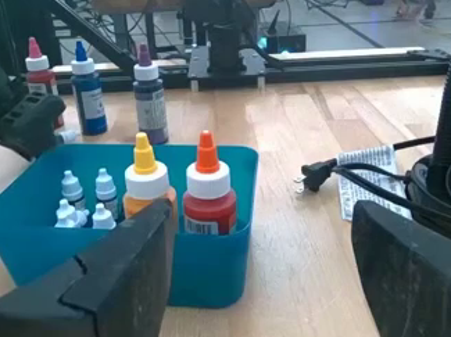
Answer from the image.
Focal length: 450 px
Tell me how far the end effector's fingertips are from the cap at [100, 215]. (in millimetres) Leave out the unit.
271

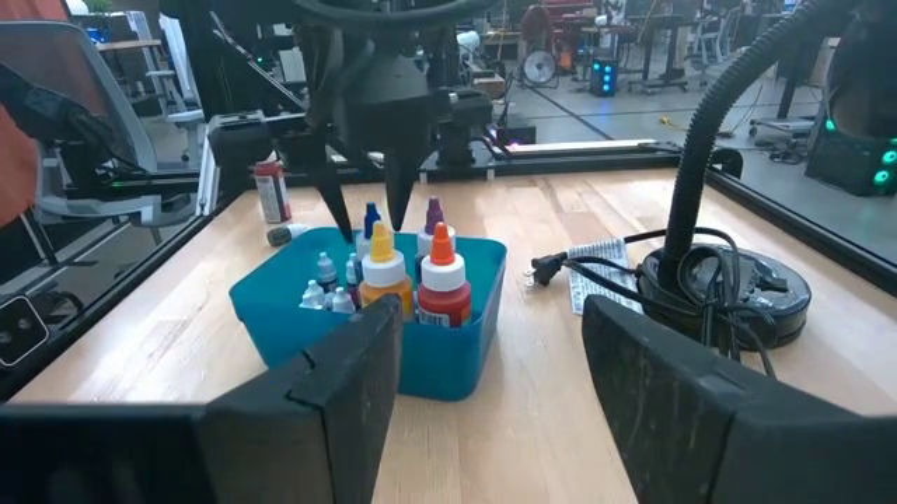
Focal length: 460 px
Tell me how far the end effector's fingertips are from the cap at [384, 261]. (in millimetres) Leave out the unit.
183

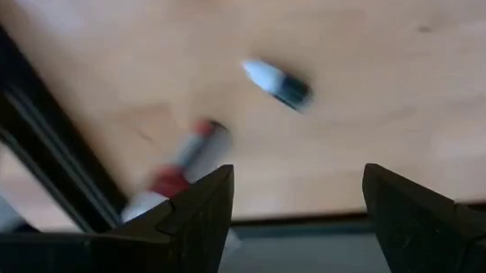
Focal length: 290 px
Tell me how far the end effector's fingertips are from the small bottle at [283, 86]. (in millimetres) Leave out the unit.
95

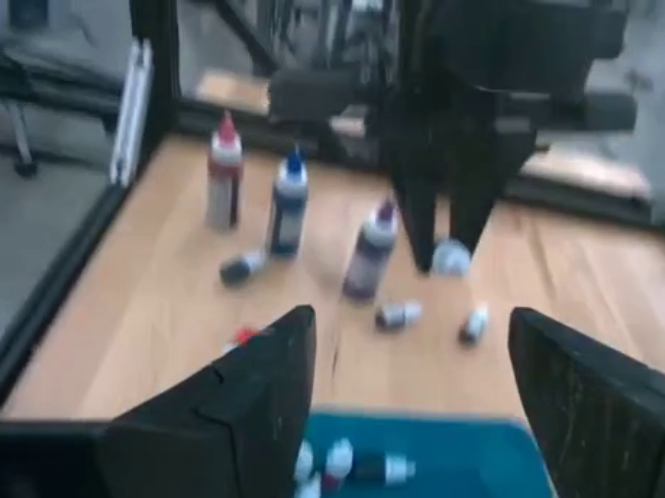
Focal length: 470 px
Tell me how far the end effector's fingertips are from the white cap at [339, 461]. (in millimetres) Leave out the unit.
235

